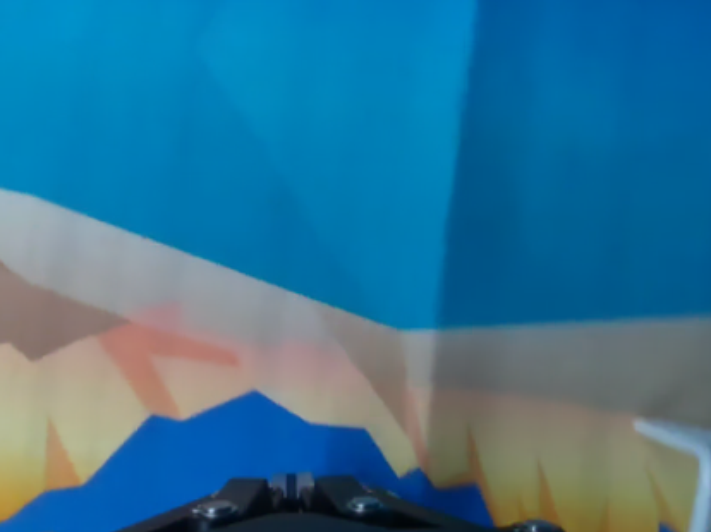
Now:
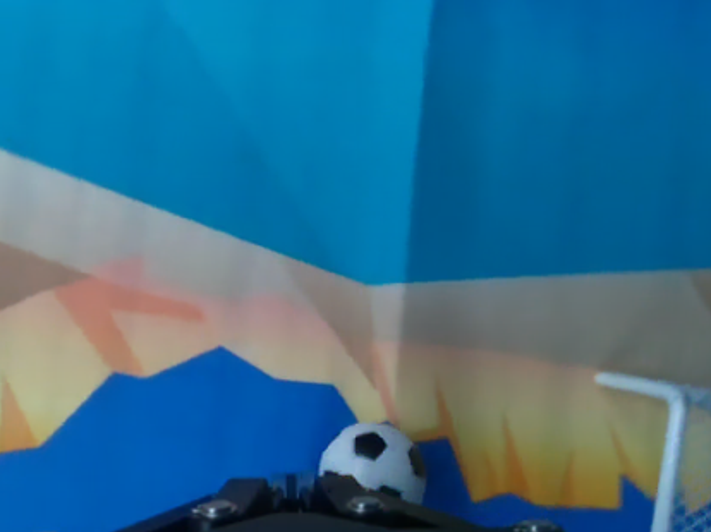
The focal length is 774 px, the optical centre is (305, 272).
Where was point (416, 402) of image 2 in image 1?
[447, 447]
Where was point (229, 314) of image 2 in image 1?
[263, 359]
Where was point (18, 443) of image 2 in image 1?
[62, 482]
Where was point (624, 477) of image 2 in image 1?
[663, 525]
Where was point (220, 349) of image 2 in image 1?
[254, 392]
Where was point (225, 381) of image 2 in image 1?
[258, 424]
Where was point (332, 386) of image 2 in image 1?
[363, 430]
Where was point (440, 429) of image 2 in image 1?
[469, 475]
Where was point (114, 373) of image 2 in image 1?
[152, 415]
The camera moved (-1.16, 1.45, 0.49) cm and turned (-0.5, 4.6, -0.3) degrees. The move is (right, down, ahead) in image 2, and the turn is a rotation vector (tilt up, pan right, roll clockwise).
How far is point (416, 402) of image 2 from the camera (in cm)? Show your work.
In image 1: (447, 447)
Lens distortion: small
Without the rotation = (447, 447) rotated by (0.5, -4.6, 0.3) degrees = (382, 439)
Shift in y = 439 - 402 = 37 px
Pixels from centre = 439 - 272 = 167 px
Depth = (focal length * move down - pixels from centre * move ahead) / shift = (774 * 1.45 - 167 * 0.49) / 37 = (1122.3 - 81.83) / 37 = 1040.47 / 37 = 28.1 cm
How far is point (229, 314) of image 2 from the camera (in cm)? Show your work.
In image 1: (263, 359)
Lens distortion: small
Without the rotation = (263, 359) rotated by (0.5, -4.6, 0.3) degrees = (200, 352)
Shift in y = 352 - 314 = 38 px
Pixels from centre = 352 - 272 = 80 px
Depth = (focal length * move down - pixels from centre * move ahead) / shift = (774 * 1.45 - 80 * 0.49) / 38 = (1122.3 - 39.2) / 38 = 1083.1 / 38 = 28.5 cm
